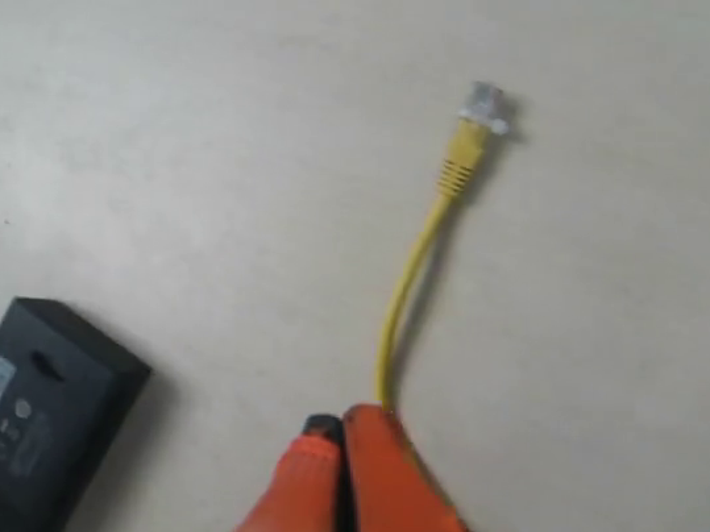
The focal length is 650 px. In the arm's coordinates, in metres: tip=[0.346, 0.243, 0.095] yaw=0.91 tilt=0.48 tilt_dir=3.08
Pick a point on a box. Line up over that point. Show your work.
Box: pixel (28, 424)
Going straight down, the gripper lands at: (425, 397)
Offset right in the image ≈ -0.142 m
Offset up in the image ≈ -0.014 m
Image right, in the arm's axes = (cos(yaw), sin(yaw)) = (cos(0.91), sin(0.91)) = (0.614, 0.790)
Image up, in the arm's axes = (-sin(yaw), cos(yaw)) = (-0.790, 0.614)
Move = offset right × image right + offset up × image up = -0.142 × (0.614, 0.790) + (-0.014) × (-0.790, 0.614) = (-0.076, -0.121) m
Goal = tip + move = (0.346, 0.243) + (-0.076, -0.121) = (0.270, 0.122) m
Distance to move = √((-0.076)² + (-0.121)²) = 0.143 m
Lined up before the move (within 0.02 m)? 0.143 ≥ 0.02, so no
